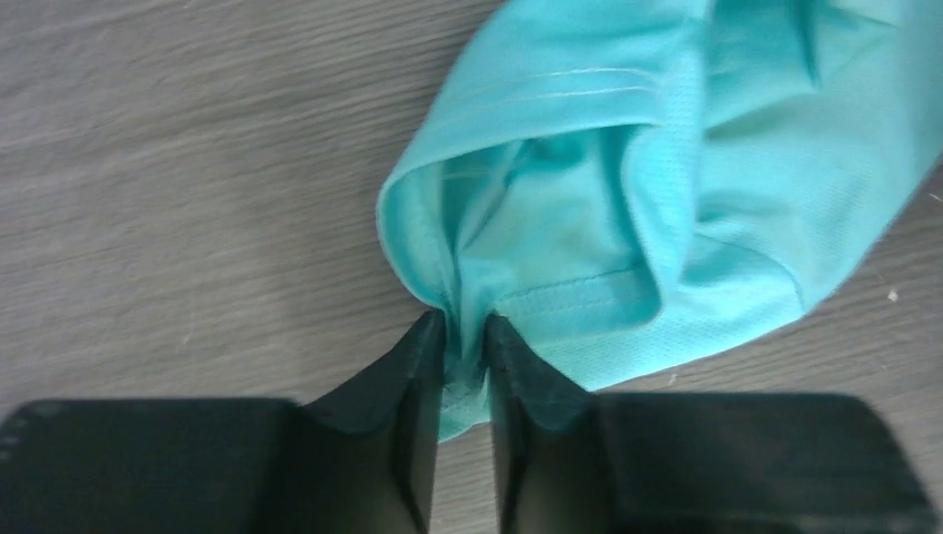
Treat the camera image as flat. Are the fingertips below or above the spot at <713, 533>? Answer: above
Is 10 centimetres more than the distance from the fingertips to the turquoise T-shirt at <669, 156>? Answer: yes
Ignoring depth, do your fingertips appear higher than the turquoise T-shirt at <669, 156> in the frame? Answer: no
